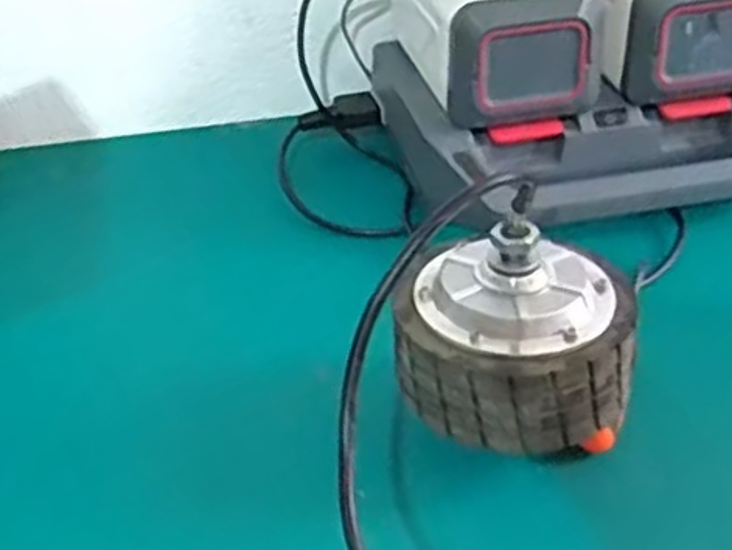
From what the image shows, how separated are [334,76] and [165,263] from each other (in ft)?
0.845

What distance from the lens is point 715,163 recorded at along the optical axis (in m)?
0.711

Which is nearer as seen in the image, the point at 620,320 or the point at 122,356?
the point at 620,320

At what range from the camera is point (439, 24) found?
2.296ft

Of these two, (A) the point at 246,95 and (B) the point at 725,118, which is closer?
(B) the point at 725,118

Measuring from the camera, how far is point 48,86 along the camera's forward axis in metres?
0.843

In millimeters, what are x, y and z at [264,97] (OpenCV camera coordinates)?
(-96, -168, 877)

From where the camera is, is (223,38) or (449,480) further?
(223,38)

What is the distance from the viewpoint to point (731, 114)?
0.736 meters

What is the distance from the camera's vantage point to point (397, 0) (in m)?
0.818

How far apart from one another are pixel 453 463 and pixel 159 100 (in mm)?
495

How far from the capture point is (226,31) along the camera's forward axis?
0.847m

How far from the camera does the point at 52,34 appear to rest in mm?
824

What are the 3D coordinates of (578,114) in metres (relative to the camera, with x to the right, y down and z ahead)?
(0.159, -0.120, 0.704)

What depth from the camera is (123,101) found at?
0.864 metres

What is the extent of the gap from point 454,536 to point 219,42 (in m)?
0.533

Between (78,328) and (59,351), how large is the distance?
23 millimetres

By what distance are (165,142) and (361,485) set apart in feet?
1.516

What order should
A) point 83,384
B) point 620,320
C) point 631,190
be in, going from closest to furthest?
point 620,320
point 83,384
point 631,190

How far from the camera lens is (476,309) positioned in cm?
47.0

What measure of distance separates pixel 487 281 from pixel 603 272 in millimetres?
65

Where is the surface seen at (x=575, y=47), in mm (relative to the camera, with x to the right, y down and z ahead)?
(147, -161, 662)

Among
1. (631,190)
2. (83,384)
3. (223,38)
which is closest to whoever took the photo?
(83,384)
